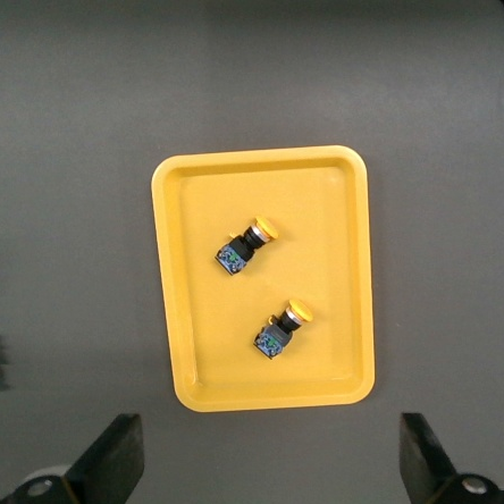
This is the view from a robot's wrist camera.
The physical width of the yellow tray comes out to 26.6 cm.
